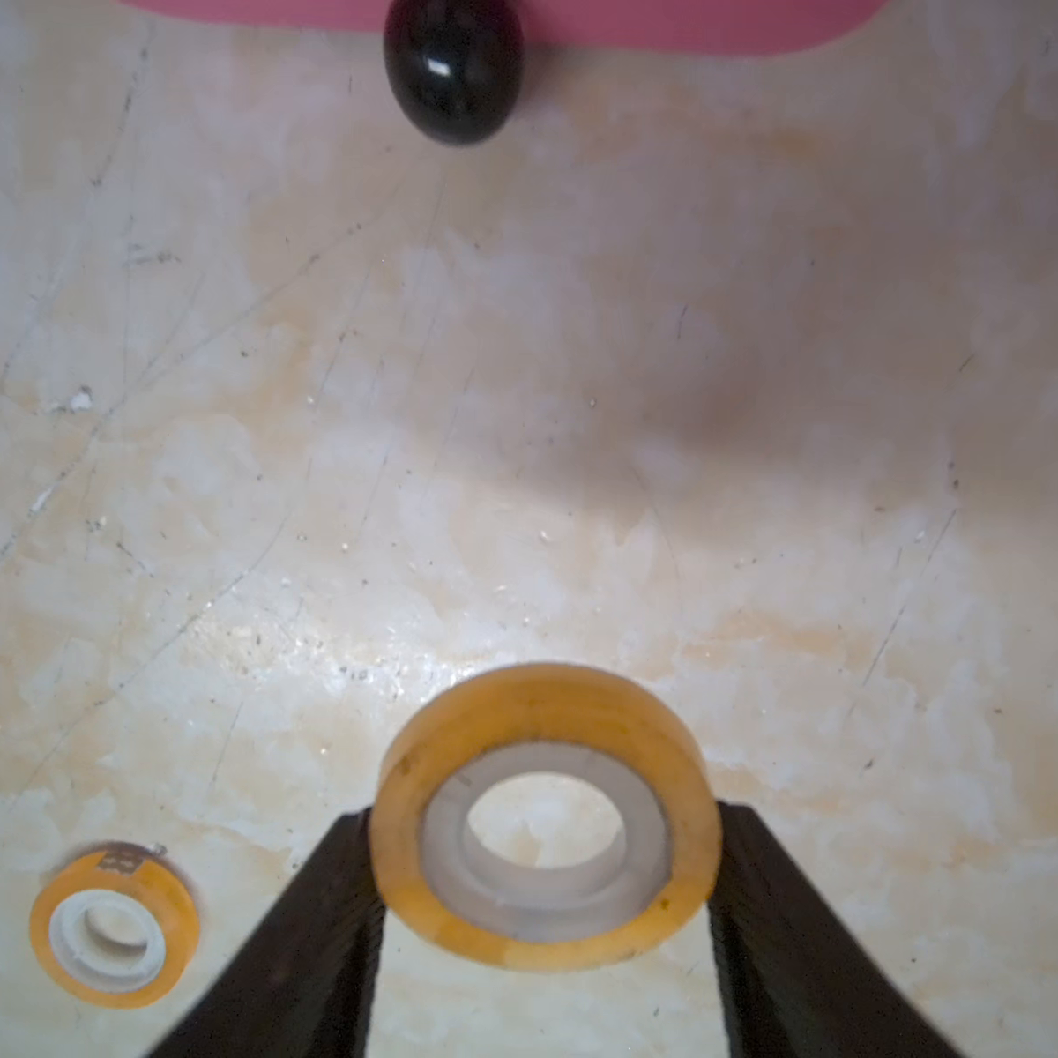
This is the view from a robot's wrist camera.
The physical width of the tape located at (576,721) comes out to 0.050 metres.
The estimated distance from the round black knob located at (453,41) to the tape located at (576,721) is 0.132 metres.
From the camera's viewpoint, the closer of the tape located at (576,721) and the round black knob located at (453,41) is the tape.
